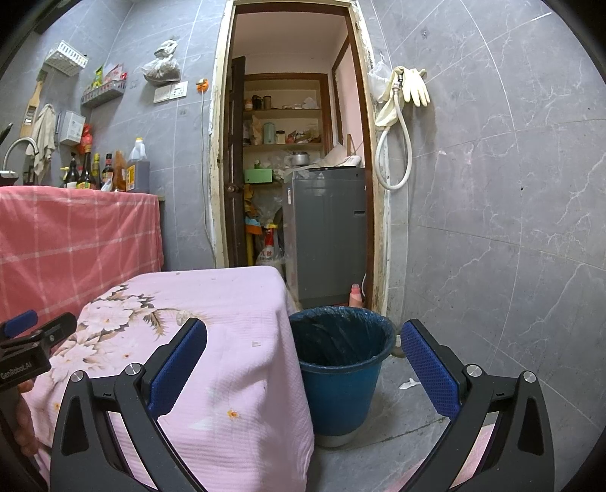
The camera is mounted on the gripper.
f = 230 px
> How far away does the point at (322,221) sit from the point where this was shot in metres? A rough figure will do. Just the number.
1.3
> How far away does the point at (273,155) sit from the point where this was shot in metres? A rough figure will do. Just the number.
2.1
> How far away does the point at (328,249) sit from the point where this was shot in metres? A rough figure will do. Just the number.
1.4
